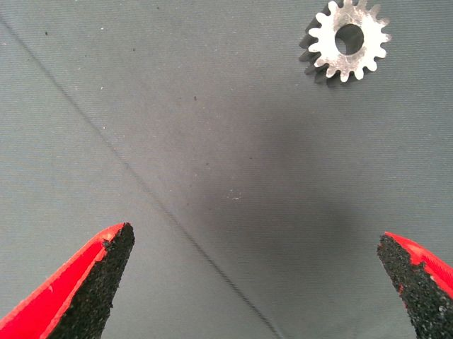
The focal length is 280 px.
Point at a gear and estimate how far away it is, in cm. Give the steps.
Location: (350, 15)
Edge pixels: (318, 23), (383, 57)
Size in pixels = √((383 − 318)² + (57 − 23)²) = 73 px
Physical size ≈ 3.8 cm
Distance = focal length × physical size ÷ size in pixels = 280 × 3.8 ÷ 73 = 14.6 cm
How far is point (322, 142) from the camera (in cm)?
17.4
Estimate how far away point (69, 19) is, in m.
0.164
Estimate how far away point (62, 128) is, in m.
0.178
